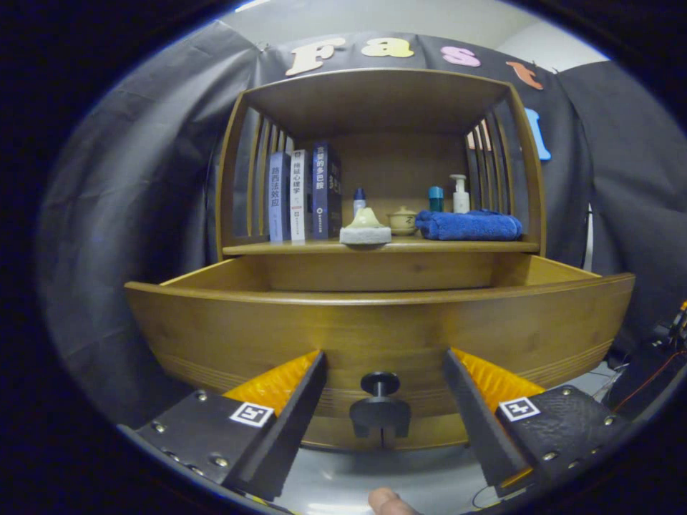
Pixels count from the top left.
<question>Which is more close to camera, the folded blue towel at pixel (469, 224) or the small cup at pixel (401, 221)?</question>
<answer>The folded blue towel.</answer>
<question>How far back from the lens is the wooden drawer at pixel (379, 325), in cm?</question>
<answer>13.4 centimetres.</answer>
<question>Please compare pixel (315, 160) and pixel (497, 233) and say which is nearer to the camera.</question>
<answer>Pixel (497, 233).</answer>
<question>What depth would a depth sensor at the camera report for pixel (281, 187), in cm?</question>
<answer>51.5 centimetres.</answer>
